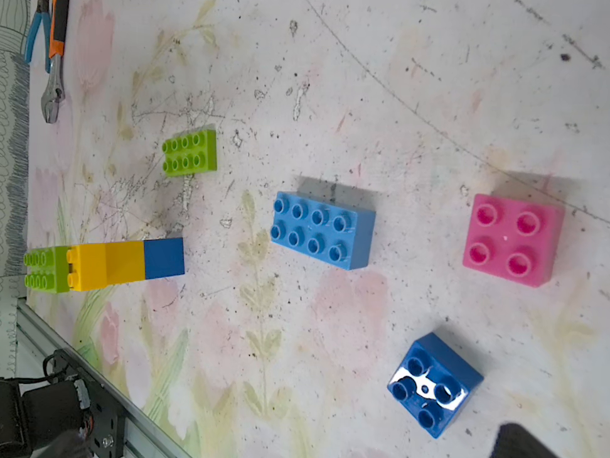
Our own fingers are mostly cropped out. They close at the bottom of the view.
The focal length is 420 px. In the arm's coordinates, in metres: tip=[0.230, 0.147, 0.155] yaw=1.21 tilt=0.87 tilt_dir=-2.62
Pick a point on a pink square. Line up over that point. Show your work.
Pink square: pixel (511, 240)
Spot straight below the gripper: (492, 338)
Gap right in the picture ≈ 0.014 m
Gap up in the picture ≈ 0.044 m
Picture right, in the arm's axes = (cos(yaw), sin(yaw)) = (cos(1.21), sin(1.21)) = (0.353, 0.936)
Picture up, in the arm's axes = (-sin(yaw), cos(yaw)) = (-0.936, 0.353)
Move = gap right · picture right + gap up · picture up = 0.014 · (0.353, 0.936) + 0.044 · (-0.936, 0.353) = (-0.036, 0.029) m
New position = tip + move = (0.230, 0.147) + (-0.036, 0.029) = (0.194, 0.176) m
Distance to move = √((-0.036)² + 0.029²) = 0.046 m
Lined up already (within 0.02 m)? 0.046 ≥ 0.02, so no
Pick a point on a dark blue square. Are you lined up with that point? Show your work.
Dark blue square: pixel (436, 385)
Spot straight below the gripper: (492, 338)
Gap right in the picture ≈ -0.019 m
Gap up in the picture ≈ -0.021 m
Picture right, in the arm's axes = (cos(yaw), sin(yaw)) = (cos(1.21), sin(1.21)) = (0.353, 0.936)
Picture up, in the arm's axes = (-sin(yaw), cos(yaw)) = (-0.936, 0.353)
Move = gap right · picture right + gap up · picture up = -0.019 · (0.353, 0.936) + (-0.021) · (-0.936, 0.353) = (0.013, -0.025) m
New position = tip + move = (0.230, 0.147) + (0.013, -0.025) = (0.243, 0.122) m
Distance to move = √(0.013² + (-0.025)²) = 0.028 m
Lined up (within 0.02 m)? 0.028 ≥ 0.02, so no
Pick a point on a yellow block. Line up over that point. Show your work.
Yellow block: pixel (107, 266)
Spot straight below the gripper: (492, 338)
Gap right in the picture ≈ -0.250 m
Gap up in the picture ≈ 0.021 m
Picture right, in the arm's axes = (cos(yaw), sin(yaw)) = (cos(1.21), sin(1.21)) = (0.353, 0.936)
Picture up, in the arm's axes = (-sin(yaw), cos(yaw)) = (-0.936, 0.353)
Move = gap right · picture right + gap up · picture up = -0.250 · (0.353, 0.936) + 0.021 · (-0.936, 0.353) = (-0.108, -0.227) m
New position = tip + move = (0.230, 0.147) + (-0.108, -0.227) = (0.122, -0.080) m
Distance to move = √((-0.108)² + (-0.227)²) = 0.251 m
Lined up already (within 0.02 m)? 0.251 ≥ 0.02, so no
